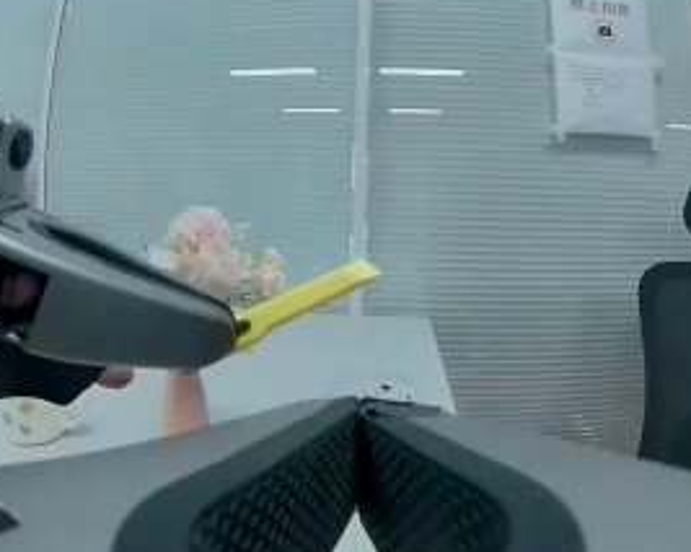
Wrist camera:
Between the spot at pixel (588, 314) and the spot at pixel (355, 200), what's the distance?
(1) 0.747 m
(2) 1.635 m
1
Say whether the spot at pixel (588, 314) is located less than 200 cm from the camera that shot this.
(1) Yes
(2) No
1
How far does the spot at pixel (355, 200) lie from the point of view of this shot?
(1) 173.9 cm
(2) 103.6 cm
2
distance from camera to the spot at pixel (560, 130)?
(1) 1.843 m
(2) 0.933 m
2
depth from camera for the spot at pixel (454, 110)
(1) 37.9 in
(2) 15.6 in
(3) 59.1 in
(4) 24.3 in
1
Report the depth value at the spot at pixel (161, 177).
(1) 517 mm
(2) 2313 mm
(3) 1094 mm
3
